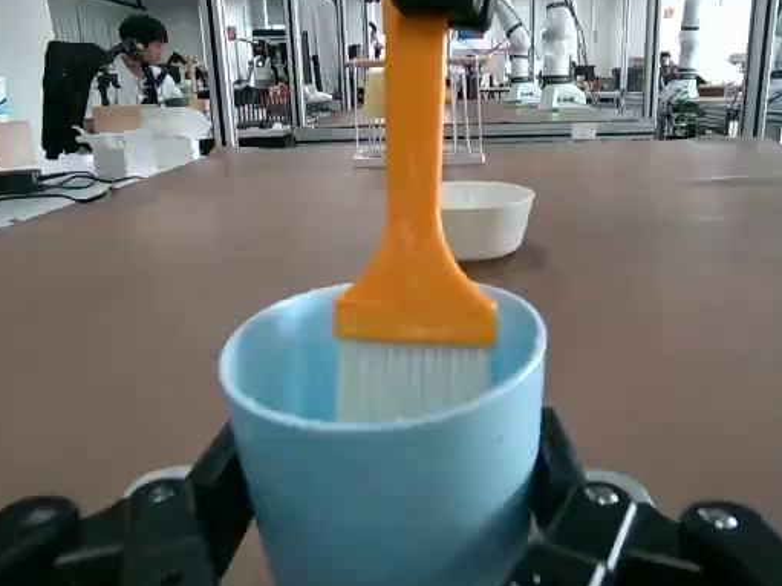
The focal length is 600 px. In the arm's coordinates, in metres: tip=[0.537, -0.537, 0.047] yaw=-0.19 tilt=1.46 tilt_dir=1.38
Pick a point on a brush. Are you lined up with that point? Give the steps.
Brush: at (410, 244)
Going straight down, the gripper lands at: (401, 427)
Offset right in the picture ≈ 0.006 m
Offset up in the picture ≈ -0.013 m, ignoring height (the point only appears above the landing spot because of the viewpoint)
Picture right, in the arm's axes = (cos(yaw), sin(yaw)) = (cos(-0.19), sin(-0.19)) = (0.982, -0.189)
Picture up, in the arm's axes = (-sin(yaw), cos(yaw)) = (0.189, 0.982)
Move = offset right × picture right + offset up × picture up = 0.006 × (0.982, -0.189) + (-0.013) × (0.189, 0.982) = (0.003, -0.014) m
Goal = tip + move = (0.537, -0.537) + (0.003, -0.014) = (0.540, -0.551) m
Length of the move = √(0.003² + (-0.014)²) = 0.014 m
Lined up (within 0.02 m)? 0.014 < 0.02, so yes
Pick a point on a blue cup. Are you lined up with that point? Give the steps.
Blue cup: at (383, 465)
Going straight down, the gripper lands at: (401, 427)
Offset right in the picture ≈ 0.002 m
Offset up in the picture ≈ -0.051 m
Picture right, in the arm's axes = (cos(yaw), sin(yaw)) = (cos(-0.19), sin(-0.19)) = (0.982, -0.189)
Picture up, in the arm's axes = (-sin(yaw), cos(yaw)) = (0.189, 0.982)
Move = offset right × picture right + offset up × picture up = 0.002 × (0.982, -0.189) + (-0.051) × (0.189, 0.982) = (-0.008, -0.050) m
Goal = tip + move = (0.537, -0.537) + (-0.008, -0.050) = (0.529, -0.587) m
Length of the move = √((-0.008)² + (-0.050)²) = 0.051 m
Lined up (within 0.02 m)? 0.051 ≥ 0.02, so no
